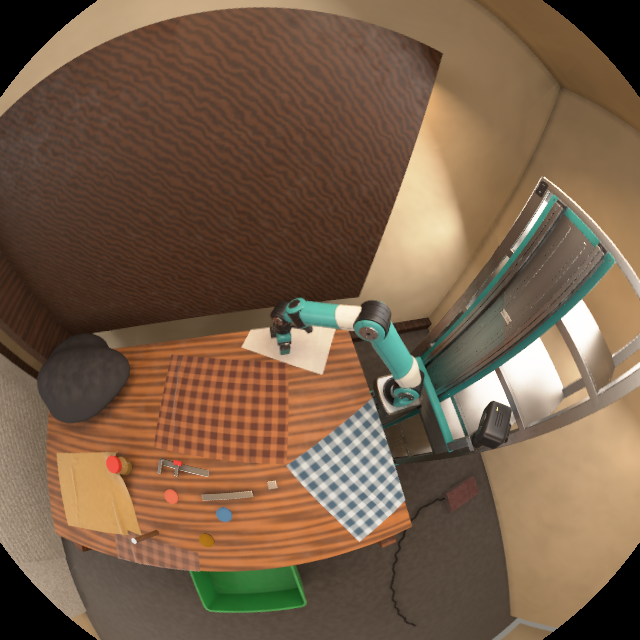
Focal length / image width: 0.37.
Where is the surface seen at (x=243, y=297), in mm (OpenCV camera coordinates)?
(-347, -102, 1023)

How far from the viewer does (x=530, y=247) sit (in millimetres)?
390

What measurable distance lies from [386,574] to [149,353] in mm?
2003

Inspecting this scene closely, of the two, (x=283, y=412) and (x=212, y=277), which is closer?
(x=283, y=412)

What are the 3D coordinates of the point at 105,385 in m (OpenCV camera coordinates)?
(-0.836, 0.255, 0.619)

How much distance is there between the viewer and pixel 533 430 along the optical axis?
16.45 inches

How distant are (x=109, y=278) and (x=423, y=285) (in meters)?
1.889

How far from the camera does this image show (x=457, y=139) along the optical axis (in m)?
0.700

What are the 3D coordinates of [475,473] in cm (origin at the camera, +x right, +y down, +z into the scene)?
(128.2, 126.5, 134.2)

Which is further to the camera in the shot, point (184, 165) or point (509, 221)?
point (509, 221)

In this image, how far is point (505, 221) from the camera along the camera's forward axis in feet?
3.627

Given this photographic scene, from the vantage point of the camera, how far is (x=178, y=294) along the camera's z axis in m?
0.887

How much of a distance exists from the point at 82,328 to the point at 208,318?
2.648ft

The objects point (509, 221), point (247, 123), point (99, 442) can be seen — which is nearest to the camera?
point (247, 123)

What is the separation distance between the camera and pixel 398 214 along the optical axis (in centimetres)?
103.6

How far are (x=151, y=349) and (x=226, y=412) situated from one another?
1.508 ft

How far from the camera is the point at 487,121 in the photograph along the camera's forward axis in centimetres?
60.2

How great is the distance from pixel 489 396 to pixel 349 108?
1.163 metres

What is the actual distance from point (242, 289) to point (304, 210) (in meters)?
0.443

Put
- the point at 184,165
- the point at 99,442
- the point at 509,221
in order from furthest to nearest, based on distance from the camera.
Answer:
1. the point at 509,221
2. the point at 99,442
3. the point at 184,165

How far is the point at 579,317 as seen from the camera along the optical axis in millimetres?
382

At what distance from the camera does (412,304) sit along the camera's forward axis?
5.957ft

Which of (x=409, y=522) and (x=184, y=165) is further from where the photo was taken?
(x=409, y=522)
